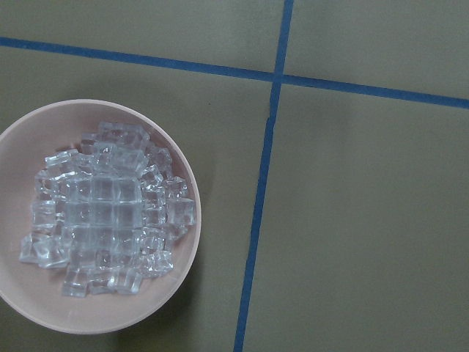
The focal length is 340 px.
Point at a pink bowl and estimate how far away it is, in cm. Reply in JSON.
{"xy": [54, 127], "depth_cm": 31.7}
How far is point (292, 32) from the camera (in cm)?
37.8
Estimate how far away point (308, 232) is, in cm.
38.1
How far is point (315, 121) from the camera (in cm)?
37.9
